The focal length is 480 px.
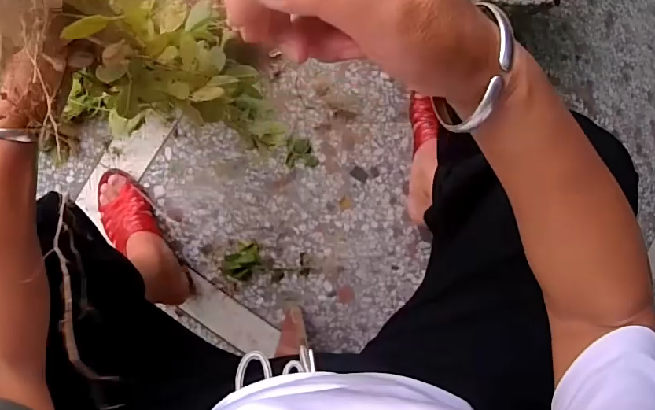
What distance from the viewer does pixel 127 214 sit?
0.683 metres

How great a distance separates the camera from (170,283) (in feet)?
2.095

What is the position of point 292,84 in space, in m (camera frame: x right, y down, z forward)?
(-0.052, -0.184, 0.729)

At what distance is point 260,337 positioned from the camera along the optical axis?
77.2 cm

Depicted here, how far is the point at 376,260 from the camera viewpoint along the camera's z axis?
782 millimetres

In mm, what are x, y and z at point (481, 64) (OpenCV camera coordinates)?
(64, -54, 183)

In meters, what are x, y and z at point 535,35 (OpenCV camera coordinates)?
(0.373, -0.274, 0.747)

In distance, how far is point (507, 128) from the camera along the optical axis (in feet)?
0.702

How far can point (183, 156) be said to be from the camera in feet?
2.386

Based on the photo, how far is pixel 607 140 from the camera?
33.4cm

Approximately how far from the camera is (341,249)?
30.50 inches

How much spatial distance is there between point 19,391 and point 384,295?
1.996ft

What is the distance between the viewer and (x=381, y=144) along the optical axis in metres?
0.756
